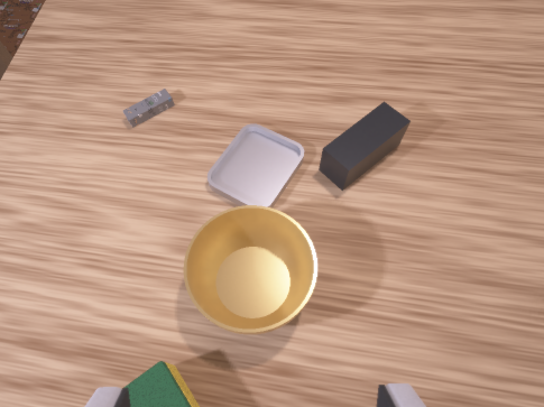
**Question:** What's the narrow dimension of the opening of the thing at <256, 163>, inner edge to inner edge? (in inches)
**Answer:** 3in

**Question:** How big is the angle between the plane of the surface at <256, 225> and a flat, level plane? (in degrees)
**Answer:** 68 degrees

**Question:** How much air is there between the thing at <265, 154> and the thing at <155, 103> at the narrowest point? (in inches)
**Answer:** 4in

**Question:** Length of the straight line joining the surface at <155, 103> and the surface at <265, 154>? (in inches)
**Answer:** 5in

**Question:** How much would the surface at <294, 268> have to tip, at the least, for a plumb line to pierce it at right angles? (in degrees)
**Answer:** 50 degrees

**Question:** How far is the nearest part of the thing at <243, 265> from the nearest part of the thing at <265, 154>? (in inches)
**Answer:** 1in

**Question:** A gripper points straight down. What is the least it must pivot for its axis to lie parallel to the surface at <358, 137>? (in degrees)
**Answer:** 90 degrees

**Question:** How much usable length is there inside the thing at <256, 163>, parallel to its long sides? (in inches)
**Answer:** 3in

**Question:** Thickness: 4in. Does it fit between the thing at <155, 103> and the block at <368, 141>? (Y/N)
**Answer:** Y

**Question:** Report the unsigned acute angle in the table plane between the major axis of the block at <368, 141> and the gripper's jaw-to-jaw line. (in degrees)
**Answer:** 39 degrees

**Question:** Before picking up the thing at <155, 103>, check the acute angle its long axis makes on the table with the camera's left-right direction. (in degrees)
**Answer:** 35 degrees

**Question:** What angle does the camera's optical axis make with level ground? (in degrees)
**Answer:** 61 degrees

